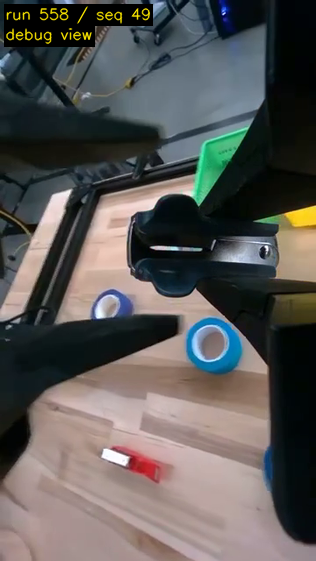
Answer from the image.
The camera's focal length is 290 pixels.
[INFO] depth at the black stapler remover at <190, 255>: 4.0 inches.
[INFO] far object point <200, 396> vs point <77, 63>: Point <77, 63>.
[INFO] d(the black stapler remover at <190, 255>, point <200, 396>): 10.8 inches.
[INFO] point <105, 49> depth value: 137.7 inches.
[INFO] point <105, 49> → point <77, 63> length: 16.1 inches.
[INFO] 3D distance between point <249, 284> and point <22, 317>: 21.4 inches.
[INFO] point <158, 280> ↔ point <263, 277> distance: 1.5 inches.
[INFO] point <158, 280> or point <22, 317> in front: Point <158, 280>.
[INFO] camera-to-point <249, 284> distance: 3.0 inches.
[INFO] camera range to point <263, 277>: 3.9 inches.
